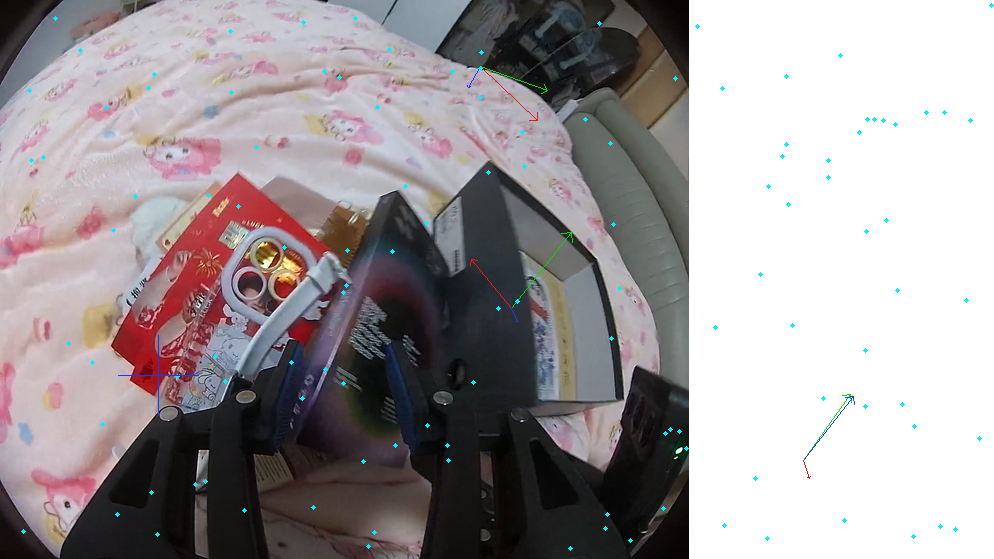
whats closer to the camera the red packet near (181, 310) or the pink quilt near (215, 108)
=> the red packet
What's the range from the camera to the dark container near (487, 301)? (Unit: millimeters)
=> roughly 182 millimetres
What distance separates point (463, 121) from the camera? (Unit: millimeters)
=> roughly 456 millimetres
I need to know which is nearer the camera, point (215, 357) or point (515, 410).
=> point (515, 410)
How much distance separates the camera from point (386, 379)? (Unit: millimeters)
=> roughly 145 millimetres
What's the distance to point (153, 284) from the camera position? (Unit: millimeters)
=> roughly 121 millimetres
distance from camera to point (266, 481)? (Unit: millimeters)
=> roughly 123 millimetres
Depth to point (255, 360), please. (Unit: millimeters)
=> roughly 132 millimetres
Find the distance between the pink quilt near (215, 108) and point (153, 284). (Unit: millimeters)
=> roughly 239 millimetres
